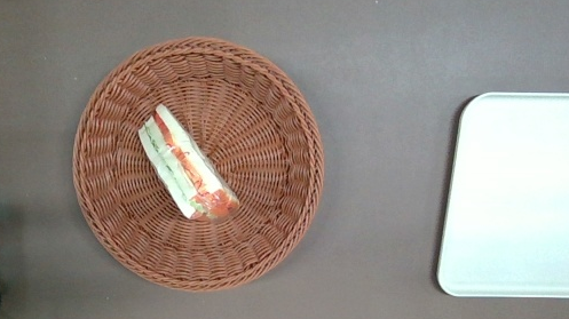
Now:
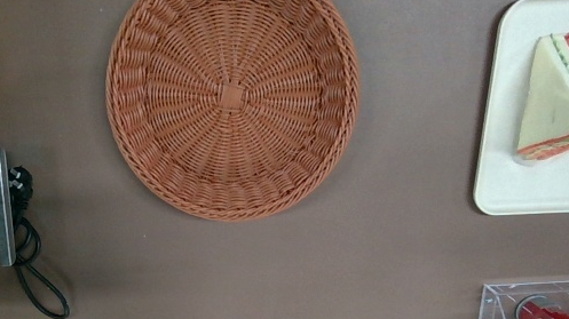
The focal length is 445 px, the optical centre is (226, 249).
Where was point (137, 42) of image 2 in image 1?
[108, 113]
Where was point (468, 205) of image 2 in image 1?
[432, 285]
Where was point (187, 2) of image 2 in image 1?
[159, 78]
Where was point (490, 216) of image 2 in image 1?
[453, 297]
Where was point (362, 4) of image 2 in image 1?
[330, 88]
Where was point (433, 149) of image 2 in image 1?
[397, 228]
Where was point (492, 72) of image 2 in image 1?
[455, 159]
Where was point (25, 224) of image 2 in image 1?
out of view
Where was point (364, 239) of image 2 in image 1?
[328, 313]
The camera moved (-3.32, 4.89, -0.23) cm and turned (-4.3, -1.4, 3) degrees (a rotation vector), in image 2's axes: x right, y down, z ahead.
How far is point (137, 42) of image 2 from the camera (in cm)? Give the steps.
In image 1: (108, 113)
Lens distortion: small
With the camera's turn undone = (108, 113) rotated by (4.3, 1.4, -3) degrees = (109, 83)
Parallax in y = 83 - 42 = 41 px
Pixels from centre = 83 - 249 = -166 px
Depth = (focal length × move down - pixels from centre × move ahead) / parallax = (445 × 4.89 - (-166) × (-0.23)) / 41 = (2176.05 - 38.18) / 41 = 2137.87 / 41 = 52.1 cm
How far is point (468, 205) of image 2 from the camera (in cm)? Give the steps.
In image 1: (432, 285)
Lens distortion: small
With the camera's turn undone = (432, 285) rotated by (4.3, 1.4, -3) degrees = (446, 241)
Parallax in y = 241 - 205 = 36 px
Pixels from centre = 241 - 249 = -8 px
Depth = (focal length × move down - pixels from centre × move ahead) / parallax = (445 × 4.89 - (-8) × (-0.23)) / 36 = (2176.05 - 1.84) / 36 = 2174.21 / 36 = 60.4 cm
